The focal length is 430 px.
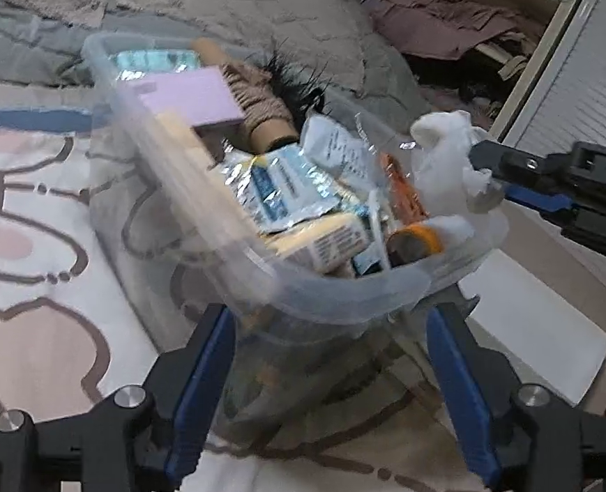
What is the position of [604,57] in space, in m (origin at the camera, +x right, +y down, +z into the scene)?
(0.820, -0.495, 0.866)

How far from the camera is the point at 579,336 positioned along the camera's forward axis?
594mm

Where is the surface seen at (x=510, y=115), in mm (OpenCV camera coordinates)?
(594, -367, 1087)

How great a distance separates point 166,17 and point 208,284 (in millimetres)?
742

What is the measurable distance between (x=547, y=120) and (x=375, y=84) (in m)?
0.51

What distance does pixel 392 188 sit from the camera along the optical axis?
14.07 inches

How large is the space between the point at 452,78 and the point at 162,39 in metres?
1.20

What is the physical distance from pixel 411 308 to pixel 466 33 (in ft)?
4.12

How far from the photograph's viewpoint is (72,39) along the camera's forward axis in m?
0.64

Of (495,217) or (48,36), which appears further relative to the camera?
(48,36)

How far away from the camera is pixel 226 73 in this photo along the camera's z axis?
1.236ft

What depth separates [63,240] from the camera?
38.8cm

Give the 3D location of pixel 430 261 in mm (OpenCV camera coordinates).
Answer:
(73, 10, 237)

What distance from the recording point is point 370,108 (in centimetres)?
109.6

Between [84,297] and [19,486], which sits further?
[84,297]

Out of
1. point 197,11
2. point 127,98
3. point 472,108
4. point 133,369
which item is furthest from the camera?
point 472,108

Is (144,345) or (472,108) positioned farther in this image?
(472,108)

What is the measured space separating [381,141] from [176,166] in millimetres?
226

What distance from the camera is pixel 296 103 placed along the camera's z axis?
41.0 centimetres

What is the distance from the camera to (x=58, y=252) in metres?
0.37

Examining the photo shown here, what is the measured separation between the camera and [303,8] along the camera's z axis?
3.303ft

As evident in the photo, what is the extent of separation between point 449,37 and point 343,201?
1.17m

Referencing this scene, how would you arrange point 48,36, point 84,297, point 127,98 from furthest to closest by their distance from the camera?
1. point 48,36
2. point 84,297
3. point 127,98
